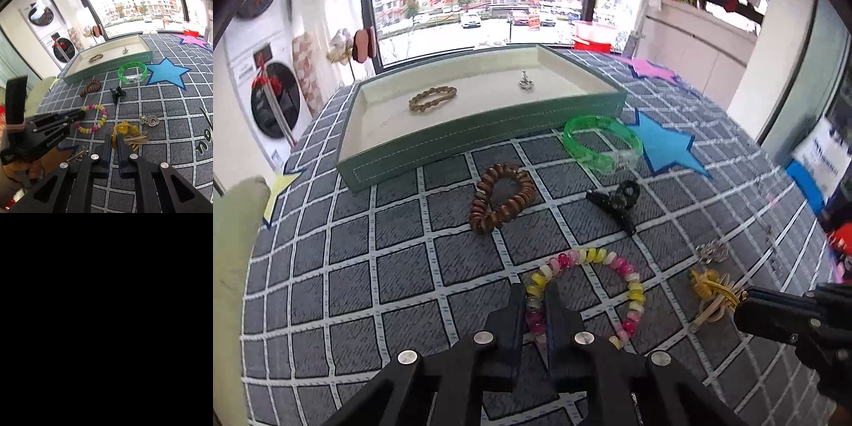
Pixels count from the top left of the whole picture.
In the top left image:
<question>Depth reading at the silver heart pendant at (150, 120) (centimetres)? Reply in plain English.</question>
<answer>From where the picture was taken, the silver heart pendant at (150, 120) is about 15.1 cm away.</answer>
<question>Report the depth value at point (104, 134). [centimetres] Reply in plain English.</question>
<answer>Point (104, 134) has a depth from the camera of 17.3 cm.</answer>
<question>Between the silver hair clip at (78, 155) and point (158, 145), which is at greater depth? Reply in plain English.</question>
<answer>Of the silver hair clip at (78, 155) and point (158, 145), the camera is farther from the silver hair clip at (78, 155).</answer>
<question>Find the depth of point (95, 105). [centimetres] Reply in plain English.</question>
<answer>Looking through the camera, point (95, 105) is about 22.3 cm away.</answer>
<question>Which is the closer of the two, point (59, 118) or point (114, 159)? Reply in plain English.</question>
<answer>The nearer to the camera, of point (59, 118) and point (114, 159), is point (114, 159).</answer>
<question>How far off is the silver heart pendant at (150, 120) from the silver hair clip at (78, 155) (centimetres)? Reply in plain English.</question>
<answer>The distance from the silver hair clip at (78, 155) to the silver heart pendant at (150, 120) is 13.8 cm.</answer>
